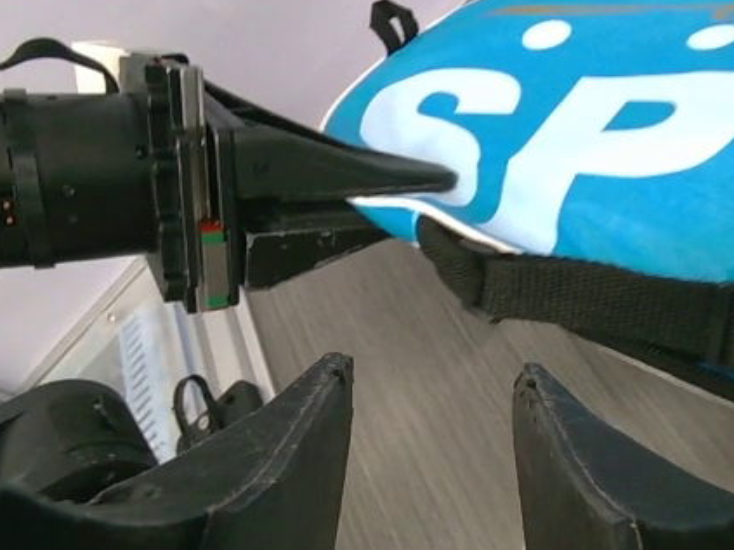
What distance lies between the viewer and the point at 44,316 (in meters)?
0.619

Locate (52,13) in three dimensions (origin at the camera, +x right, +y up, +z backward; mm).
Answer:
(-203, 171, -471)

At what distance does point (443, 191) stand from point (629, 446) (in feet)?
0.528

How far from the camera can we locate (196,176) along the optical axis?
0.708 ft

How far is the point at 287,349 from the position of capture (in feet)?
1.412

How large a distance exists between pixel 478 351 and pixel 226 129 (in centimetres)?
17.3

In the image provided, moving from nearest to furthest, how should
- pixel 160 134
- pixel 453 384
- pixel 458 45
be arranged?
pixel 160 134, pixel 458 45, pixel 453 384

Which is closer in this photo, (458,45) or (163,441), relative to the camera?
(458,45)

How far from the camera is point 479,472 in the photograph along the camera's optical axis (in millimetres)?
302

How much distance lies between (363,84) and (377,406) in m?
0.164

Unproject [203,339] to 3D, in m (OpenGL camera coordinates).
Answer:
(-0.114, -0.046, -0.494)

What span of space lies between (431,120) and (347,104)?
5.2 centimetres

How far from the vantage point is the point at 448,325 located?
351 mm

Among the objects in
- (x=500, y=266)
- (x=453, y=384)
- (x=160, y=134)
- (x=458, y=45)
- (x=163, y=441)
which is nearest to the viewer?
(x=500, y=266)

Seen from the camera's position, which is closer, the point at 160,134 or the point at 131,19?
the point at 160,134

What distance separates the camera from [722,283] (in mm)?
162

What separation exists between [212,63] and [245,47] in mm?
27

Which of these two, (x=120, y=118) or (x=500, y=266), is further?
(x=120, y=118)

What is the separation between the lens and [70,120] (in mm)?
225

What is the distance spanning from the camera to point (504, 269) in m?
0.191

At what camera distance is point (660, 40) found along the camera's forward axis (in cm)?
24.4

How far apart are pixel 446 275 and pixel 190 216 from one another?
8.2 centimetres

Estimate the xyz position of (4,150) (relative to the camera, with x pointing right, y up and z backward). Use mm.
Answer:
(-108, 37, -217)
